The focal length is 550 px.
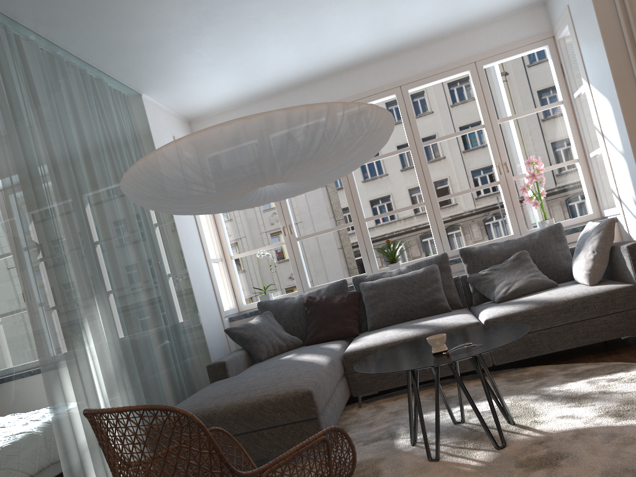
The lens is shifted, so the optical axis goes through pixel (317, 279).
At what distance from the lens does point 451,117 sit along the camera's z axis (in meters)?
56.3

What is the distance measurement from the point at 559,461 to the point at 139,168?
2119 millimetres

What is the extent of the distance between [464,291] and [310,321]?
1.29m

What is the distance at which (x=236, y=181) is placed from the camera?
253cm

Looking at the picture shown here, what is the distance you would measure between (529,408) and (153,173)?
2.17 meters

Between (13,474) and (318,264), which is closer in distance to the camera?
(13,474)

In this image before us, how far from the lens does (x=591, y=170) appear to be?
4778mm

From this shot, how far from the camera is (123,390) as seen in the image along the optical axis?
10.5ft

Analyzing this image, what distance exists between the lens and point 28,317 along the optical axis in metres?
2.61

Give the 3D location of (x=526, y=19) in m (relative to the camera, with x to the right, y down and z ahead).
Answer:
(1.85, -2.30, 4.86)

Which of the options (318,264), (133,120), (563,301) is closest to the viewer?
(563,301)

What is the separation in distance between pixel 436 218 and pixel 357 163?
2.33 meters

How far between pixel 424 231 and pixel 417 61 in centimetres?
5474

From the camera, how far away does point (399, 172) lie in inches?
2331

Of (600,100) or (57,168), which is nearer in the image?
(57,168)

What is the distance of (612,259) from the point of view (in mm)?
3681

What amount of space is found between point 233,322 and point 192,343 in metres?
0.90

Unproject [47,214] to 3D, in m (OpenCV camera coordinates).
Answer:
(-1.45, -0.35, 2.94)

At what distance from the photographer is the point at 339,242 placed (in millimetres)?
61437

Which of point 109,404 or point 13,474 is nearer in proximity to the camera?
point 13,474

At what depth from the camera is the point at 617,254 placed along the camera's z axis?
11.8ft

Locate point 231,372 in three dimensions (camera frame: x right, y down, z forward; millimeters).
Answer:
(-615, 662, 3901)

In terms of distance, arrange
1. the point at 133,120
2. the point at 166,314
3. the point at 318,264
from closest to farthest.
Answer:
1. the point at 166,314
2. the point at 133,120
3. the point at 318,264
